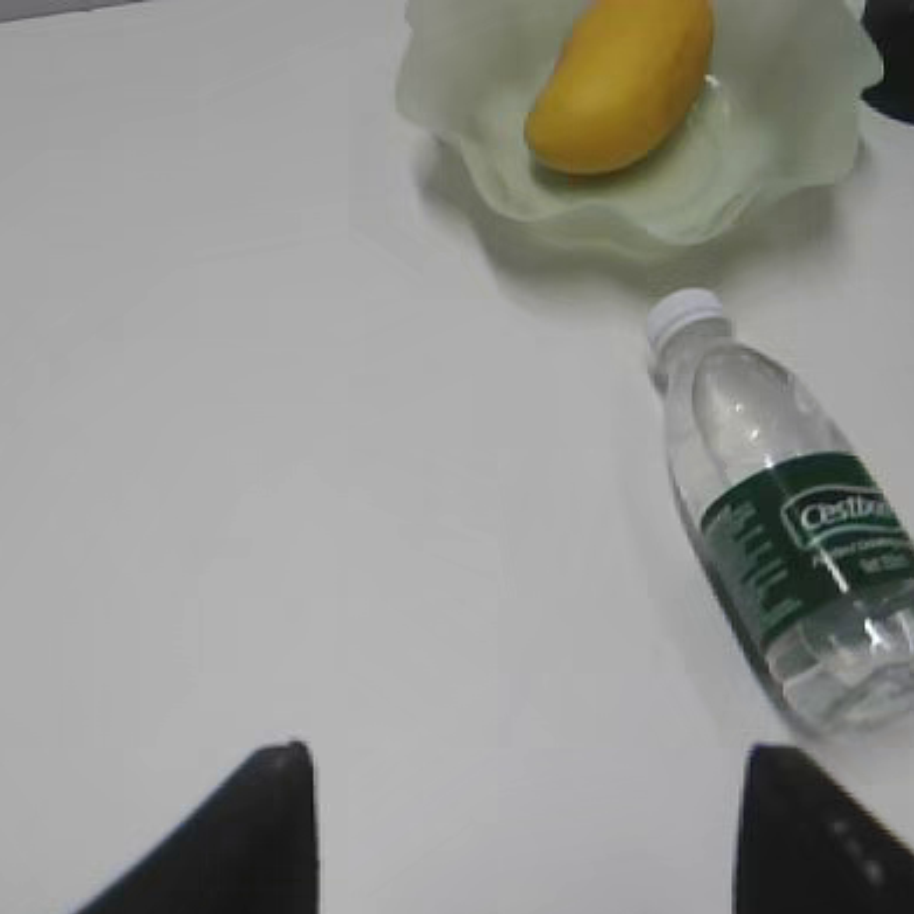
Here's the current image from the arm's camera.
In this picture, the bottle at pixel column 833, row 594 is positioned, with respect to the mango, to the right.
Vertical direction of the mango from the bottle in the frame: up
